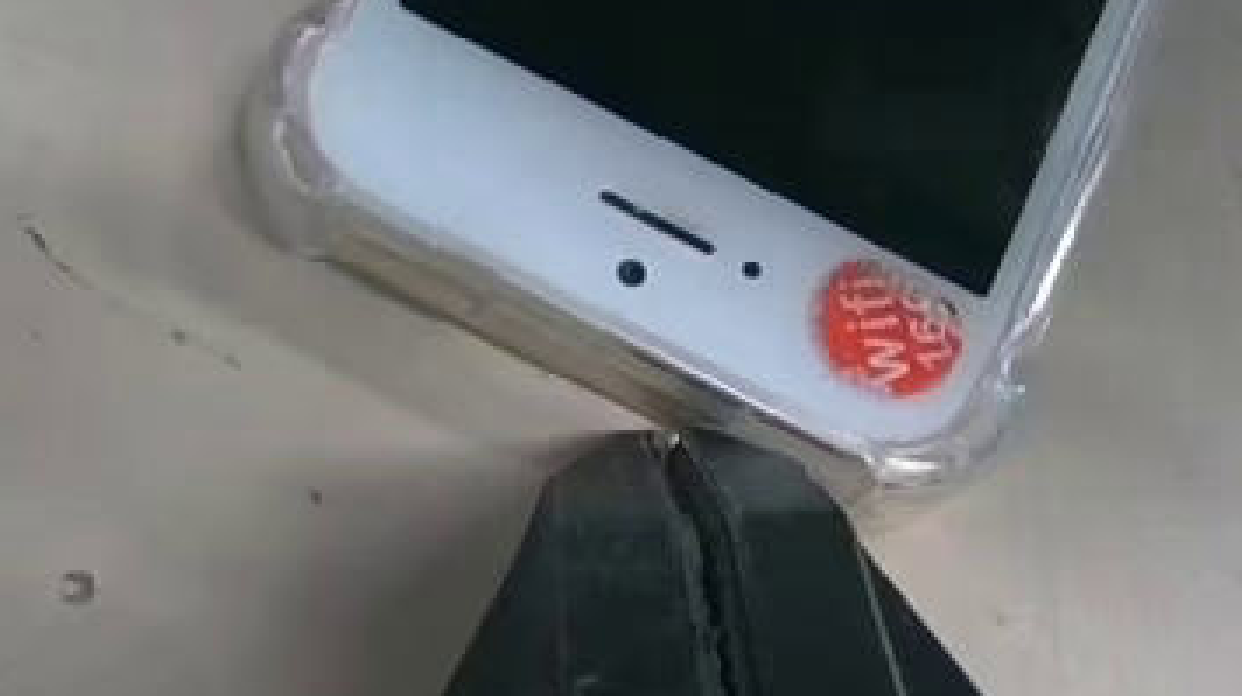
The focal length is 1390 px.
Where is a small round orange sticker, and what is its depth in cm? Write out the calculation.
Pixel: (886, 330)
Edges: (815, 299), (952, 367)
Span in the image = sqrt((952 - 815)^2 + (367 - 299)^2) = 153 px
True span ≈ 1.1 cm
Depth = focal length * true span / span in the image = 1390 * 1.1 / 153 = 10.0 cm
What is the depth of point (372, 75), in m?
0.103
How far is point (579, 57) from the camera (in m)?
0.106
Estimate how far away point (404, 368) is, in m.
0.105
